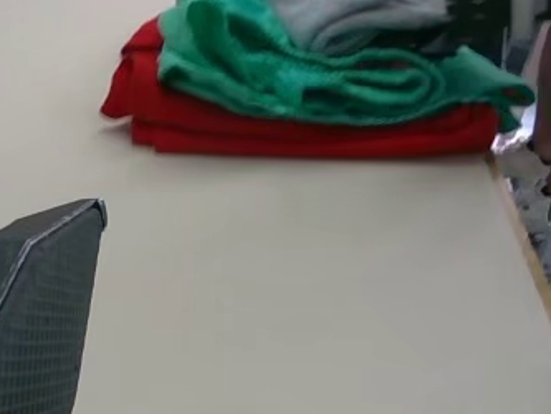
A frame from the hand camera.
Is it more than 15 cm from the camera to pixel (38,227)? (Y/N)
N
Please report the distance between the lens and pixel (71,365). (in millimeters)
about 84 mm
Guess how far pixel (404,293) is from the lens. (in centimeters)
about 27.2 cm
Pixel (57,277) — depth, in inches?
about 3.2 in
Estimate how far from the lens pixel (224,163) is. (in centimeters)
about 34.1 cm
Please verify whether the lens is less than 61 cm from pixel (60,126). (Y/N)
Y
